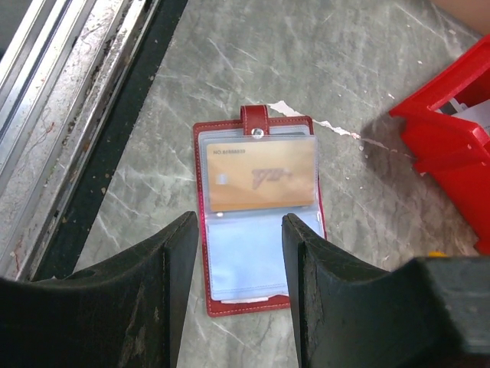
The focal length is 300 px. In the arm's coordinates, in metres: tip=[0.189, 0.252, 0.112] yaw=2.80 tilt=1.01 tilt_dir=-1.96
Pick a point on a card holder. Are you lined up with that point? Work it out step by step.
Card holder: pixel (242, 247)
Going straight down, the gripper lands at: (237, 217)
Gap right in the picture ≈ 0.004 m
Gap up in the picture ≈ -0.023 m
Picture right, in the arm's axes = (cos(yaw), sin(yaw)) = (cos(2.80), sin(2.80)) = (-0.942, 0.335)
Picture up, in the arm's axes = (-sin(yaw), cos(yaw)) = (-0.335, -0.942)
Move = gap right × picture right + gap up × picture up = 0.004 × (-0.942, 0.335) + (-0.023) × (-0.335, -0.942) = (0.004, 0.023) m
New position = tip + move = (0.189, 0.252) + (0.004, 0.023) = (0.193, 0.275) m
Length of the move = √(0.004² + 0.023²) = 0.023 m
Lined up (within 0.02 m)? 0.023 ≥ 0.02, so no
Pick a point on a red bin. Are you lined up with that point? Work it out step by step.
Red bin: pixel (449, 145)
Going straight down, the gripper lands at: (237, 217)
Gap right in the picture ≈ 0.152 m
Gap up in the picture ≈ 0.052 m
Picture right, in the arm's axes = (cos(yaw), sin(yaw)) = (cos(2.80), sin(2.80)) = (-0.942, 0.335)
Picture up, in the arm's axes = (-sin(yaw), cos(yaw)) = (-0.335, -0.942)
Move = gap right × picture right + gap up × picture up = 0.152 × (-0.942, 0.335) + 0.052 × (-0.335, -0.942) = (-0.161, 0.002) m
New position = tip + move = (0.189, 0.252) + (-0.161, 0.002) = (0.028, 0.254) m
Length of the move = √((-0.161)² + 0.002²) = 0.161 m
Lined up (within 0.02 m)? 0.161 ≥ 0.02, so no
